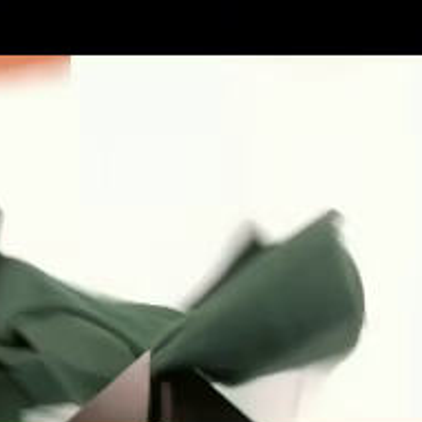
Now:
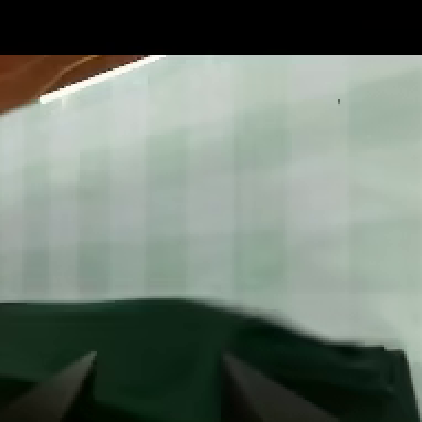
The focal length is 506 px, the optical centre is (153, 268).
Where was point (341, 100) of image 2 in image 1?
out of view
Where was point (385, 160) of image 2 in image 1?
out of view
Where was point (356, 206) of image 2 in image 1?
out of view
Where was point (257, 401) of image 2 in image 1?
on the gripper
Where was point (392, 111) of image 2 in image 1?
out of view
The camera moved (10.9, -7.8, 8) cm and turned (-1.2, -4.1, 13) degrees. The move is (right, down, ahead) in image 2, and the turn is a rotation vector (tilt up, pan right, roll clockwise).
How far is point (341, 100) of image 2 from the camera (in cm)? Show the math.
Match in image 1: out of view, so can't triangulate
Depth by eye ≈ 30.5 cm
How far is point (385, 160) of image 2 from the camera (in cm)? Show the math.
Match in image 1: out of view, so can't triangulate
Depth by eye ≈ 28.6 cm
